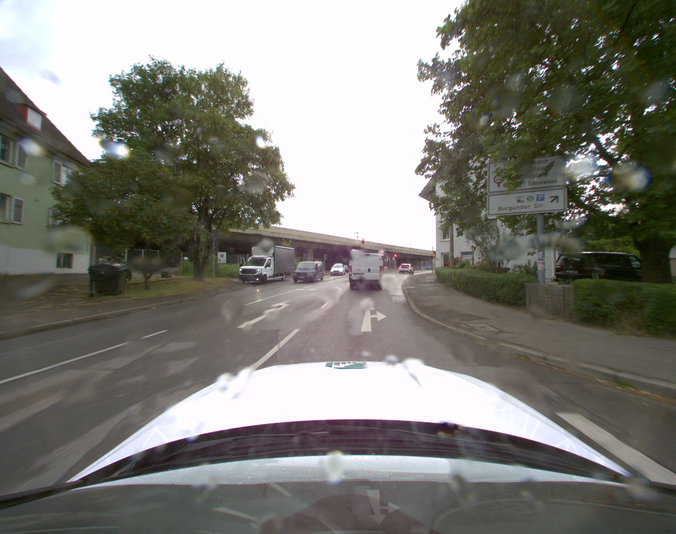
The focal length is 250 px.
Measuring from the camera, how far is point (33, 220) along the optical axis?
46.0ft

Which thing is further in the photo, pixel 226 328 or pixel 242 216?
pixel 242 216

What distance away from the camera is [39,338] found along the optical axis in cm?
574

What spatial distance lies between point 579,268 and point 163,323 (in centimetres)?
1749

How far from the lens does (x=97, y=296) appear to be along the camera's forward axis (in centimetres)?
1115

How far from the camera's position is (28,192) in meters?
13.7

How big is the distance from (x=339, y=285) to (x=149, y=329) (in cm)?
1326

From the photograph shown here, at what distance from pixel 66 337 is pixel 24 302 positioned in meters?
5.73

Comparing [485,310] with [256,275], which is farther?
[256,275]

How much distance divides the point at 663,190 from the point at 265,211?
18788mm

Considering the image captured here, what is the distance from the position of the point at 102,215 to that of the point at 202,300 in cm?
530

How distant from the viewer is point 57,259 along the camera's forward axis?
50.7 ft

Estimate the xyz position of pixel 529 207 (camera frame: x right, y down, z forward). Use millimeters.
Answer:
(5718, -1745, 7733)

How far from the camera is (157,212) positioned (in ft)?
34.1

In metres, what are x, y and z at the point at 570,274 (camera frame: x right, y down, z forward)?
(11.46, 0.43, 12.73)

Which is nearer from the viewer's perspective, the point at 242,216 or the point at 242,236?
the point at 242,216

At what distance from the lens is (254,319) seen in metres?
7.50

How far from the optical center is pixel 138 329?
6.43 meters

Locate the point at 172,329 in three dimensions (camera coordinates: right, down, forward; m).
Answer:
(-4.21, 1.56, 6.26)

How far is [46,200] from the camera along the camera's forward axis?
14716 mm

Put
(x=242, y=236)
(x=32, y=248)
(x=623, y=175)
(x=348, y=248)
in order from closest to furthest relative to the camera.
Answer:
(x=623, y=175), (x=32, y=248), (x=242, y=236), (x=348, y=248)

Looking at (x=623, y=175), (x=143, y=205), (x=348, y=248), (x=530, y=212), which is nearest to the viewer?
(x=623, y=175)

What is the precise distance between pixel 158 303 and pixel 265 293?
16.3 ft
